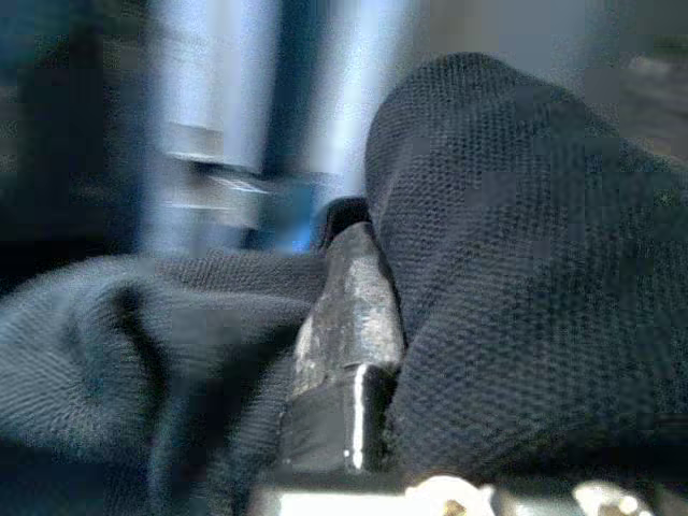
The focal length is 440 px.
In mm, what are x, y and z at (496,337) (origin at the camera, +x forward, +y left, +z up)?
(52, -19, -11)

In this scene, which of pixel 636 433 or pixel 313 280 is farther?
pixel 313 280

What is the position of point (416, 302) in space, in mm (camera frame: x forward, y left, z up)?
(59, -10, -8)

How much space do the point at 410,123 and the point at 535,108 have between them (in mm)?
19

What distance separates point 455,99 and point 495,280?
32 millimetres

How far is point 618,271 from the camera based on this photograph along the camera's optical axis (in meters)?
0.052

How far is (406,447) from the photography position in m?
0.062

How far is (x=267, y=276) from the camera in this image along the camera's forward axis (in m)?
0.087

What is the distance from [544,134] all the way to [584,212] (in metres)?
0.013

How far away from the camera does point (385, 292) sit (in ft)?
0.210

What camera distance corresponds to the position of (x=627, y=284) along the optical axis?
0.169ft

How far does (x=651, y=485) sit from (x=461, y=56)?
0.071 meters

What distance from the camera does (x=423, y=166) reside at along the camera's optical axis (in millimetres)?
66

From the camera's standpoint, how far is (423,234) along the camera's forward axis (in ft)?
0.202

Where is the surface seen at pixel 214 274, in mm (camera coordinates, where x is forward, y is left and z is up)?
(84, 24, -6)

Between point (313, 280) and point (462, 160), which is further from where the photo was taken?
point (313, 280)

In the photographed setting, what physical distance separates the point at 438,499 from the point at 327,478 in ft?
0.050

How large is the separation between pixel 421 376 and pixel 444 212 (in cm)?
2.3

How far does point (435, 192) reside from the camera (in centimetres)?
6.3

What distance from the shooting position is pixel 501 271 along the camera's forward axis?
0.174ft
